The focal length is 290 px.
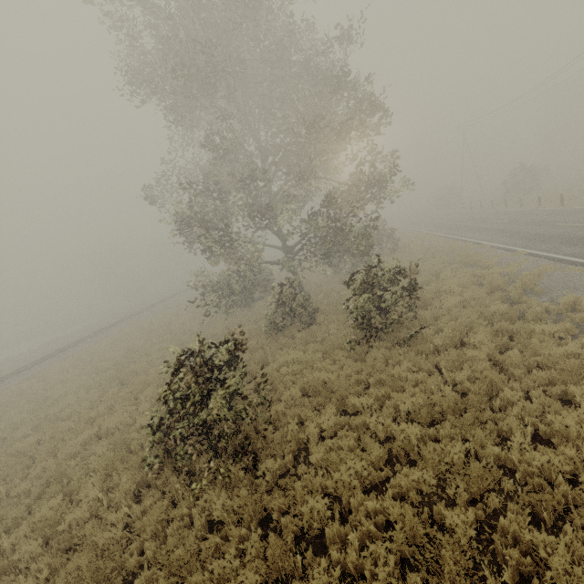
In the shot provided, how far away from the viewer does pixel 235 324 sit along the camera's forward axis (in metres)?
19.0

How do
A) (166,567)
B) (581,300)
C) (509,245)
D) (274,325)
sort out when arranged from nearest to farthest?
(166,567) → (581,300) → (274,325) → (509,245)

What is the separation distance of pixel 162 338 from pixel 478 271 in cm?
2068

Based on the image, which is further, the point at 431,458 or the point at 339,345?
the point at 339,345

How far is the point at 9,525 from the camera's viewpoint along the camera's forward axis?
7.26 metres

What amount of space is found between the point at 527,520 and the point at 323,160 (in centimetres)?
1553

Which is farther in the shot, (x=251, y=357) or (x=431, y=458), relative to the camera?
(x=251, y=357)

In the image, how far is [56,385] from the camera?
727 inches

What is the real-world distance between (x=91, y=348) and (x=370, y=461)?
28.5 metres

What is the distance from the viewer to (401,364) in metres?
8.88

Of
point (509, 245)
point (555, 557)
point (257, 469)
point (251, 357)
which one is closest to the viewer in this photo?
point (555, 557)

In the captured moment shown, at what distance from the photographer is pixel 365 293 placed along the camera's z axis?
980cm

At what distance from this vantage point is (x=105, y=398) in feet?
44.4

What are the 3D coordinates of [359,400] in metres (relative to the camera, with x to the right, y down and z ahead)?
(1.70, 2.74, 7.40)

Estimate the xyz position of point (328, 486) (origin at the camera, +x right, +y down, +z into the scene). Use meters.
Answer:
(0.71, 3.82, 5.73)

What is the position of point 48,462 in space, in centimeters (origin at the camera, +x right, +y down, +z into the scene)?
(-766, 536, 920)

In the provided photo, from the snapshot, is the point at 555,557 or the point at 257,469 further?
the point at 257,469

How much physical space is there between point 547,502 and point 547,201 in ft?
106

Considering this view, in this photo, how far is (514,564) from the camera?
377 cm

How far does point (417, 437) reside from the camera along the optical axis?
6152mm

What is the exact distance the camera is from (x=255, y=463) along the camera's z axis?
21.9ft
